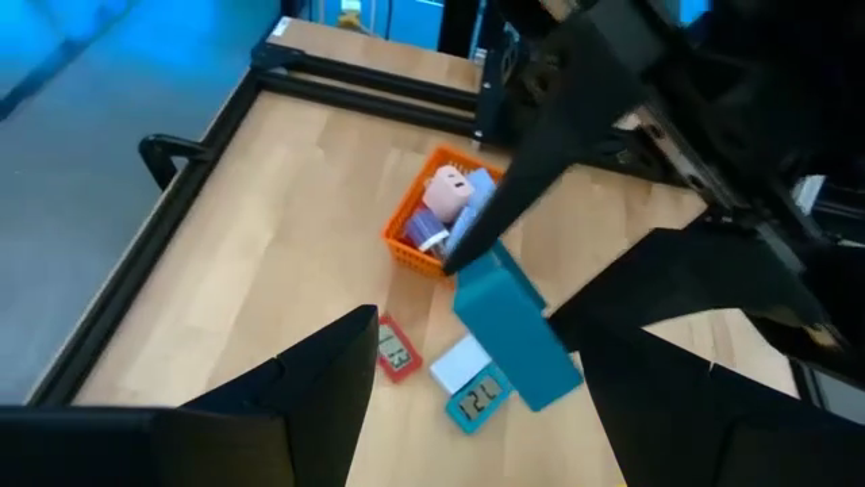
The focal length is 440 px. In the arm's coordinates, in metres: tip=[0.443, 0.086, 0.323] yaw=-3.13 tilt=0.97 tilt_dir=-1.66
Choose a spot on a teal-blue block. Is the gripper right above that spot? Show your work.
Teal-blue block: pixel (496, 299)
Going straight down, the gripper lands at: (477, 324)
Offset right in the image ≈ 0.003 m
Offset up in the image ≈ 0.003 m
Image right, in the arm's axes = (cos(yaw), sin(yaw)) = (cos(-3.13), sin(-3.13)) = (-1.000, -0.012)
Image up, in the arm's axes = (-sin(yaw), cos(yaw)) = (0.012, -1.000)
Move = offset right * image right + offset up * image up = 0.003 * (-1.000, -0.012) + 0.003 * (0.012, -1.000) = (-0.003, -0.003) m
Goal = tip + move = (0.443, 0.086) + (-0.003, -0.003) = (0.440, 0.083) m
Distance to move = sqrt((-0.003)^2 + (-0.003)^2) = 0.004 m
Lined up (within 0.02 m)? 0.004 < 0.02, so yes
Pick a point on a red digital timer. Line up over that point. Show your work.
Red digital timer: pixel (400, 360)
Going straight down, the gripper lands at: (477, 324)
Offset right in the image ≈ 0.001 m
Offset up in the image ≈ 0.108 m, ignoring height (the point only appears below the landing spot because of the viewpoint)
Image right, in the arm's axes = (cos(yaw), sin(yaw)) = (cos(-3.13), sin(-3.13)) = (-1.000, -0.012)
Image up, in the arm's axes = (-sin(yaw), cos(yaw)) = (0.012, -1.000)
Move = offset right * image right + offset up * image up = 0.001 * (-1.000, -0.012) + 0.108 * (0.012, -1.000) = (0.000, -0.108) m
Goal = tip + move = (0.443, 0.086) + (0.000, -0.108) = (0.443, -0.022) m
Distance to move = sqrt(0.000^2 + (-0.108)^2) = 0.108 m
Lined up before the move (within 0.02 m)? 0.108 >= 0.02, so no
